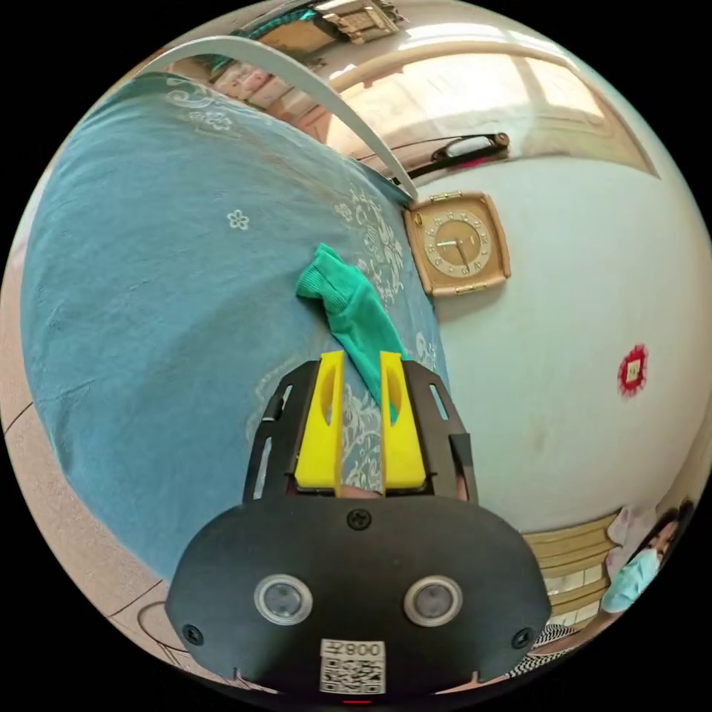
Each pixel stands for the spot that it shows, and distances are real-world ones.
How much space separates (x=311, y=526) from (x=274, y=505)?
0.013 meters

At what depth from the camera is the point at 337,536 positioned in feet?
0.140

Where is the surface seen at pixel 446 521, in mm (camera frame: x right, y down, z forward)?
(25, 44, 44)

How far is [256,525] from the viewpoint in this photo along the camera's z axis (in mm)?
43

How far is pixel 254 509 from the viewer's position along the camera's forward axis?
47 millimetres

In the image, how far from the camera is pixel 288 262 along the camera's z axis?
0.224 m

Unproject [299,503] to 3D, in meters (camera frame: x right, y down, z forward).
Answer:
(-0.017, 0.040, 0.050)

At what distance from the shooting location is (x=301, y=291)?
0.233 metres

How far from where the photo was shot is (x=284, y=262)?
22.0 centimetres

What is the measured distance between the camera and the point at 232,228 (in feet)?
0.537

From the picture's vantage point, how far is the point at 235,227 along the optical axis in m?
0.167

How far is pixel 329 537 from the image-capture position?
0.042m

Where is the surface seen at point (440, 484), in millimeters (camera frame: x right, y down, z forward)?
(27, 40, 59)
